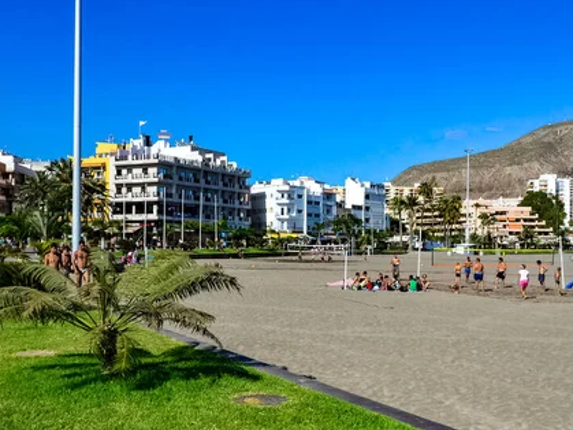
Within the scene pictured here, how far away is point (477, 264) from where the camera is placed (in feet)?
112

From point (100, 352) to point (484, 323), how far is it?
41.9 feet

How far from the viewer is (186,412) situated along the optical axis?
705 cm

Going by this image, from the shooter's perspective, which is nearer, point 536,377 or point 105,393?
point 105,393

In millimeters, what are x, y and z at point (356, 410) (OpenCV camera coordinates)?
(735, 2063, 7379)

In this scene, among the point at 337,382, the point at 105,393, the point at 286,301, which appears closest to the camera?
the point at 105,393

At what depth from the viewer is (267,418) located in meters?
6.96

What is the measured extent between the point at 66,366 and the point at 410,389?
4748 mm

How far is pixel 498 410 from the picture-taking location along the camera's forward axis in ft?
28.5

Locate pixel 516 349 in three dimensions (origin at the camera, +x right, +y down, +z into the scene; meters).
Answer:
(4.48, 2.63, 13.82)

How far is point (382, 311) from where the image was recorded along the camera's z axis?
843 inches

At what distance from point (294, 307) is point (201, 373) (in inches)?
513

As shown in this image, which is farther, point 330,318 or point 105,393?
point 330,318

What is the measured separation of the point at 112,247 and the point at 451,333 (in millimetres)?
57400

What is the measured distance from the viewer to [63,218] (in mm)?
62452

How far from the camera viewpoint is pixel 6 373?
342 inches

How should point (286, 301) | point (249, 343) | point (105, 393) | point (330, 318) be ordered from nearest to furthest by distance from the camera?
1. point (105, 393)
2. point (249, 343)
3. point (330, 318)
4. point (286, 301)

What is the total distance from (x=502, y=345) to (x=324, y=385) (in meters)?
6.91

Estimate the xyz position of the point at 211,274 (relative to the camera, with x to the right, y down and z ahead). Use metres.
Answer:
(-0.99, 0.78, 9.04)

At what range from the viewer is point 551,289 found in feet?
112

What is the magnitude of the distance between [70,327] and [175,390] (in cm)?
623

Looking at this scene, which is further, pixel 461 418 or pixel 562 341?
pixel 562 341

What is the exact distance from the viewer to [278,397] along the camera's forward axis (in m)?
7.96
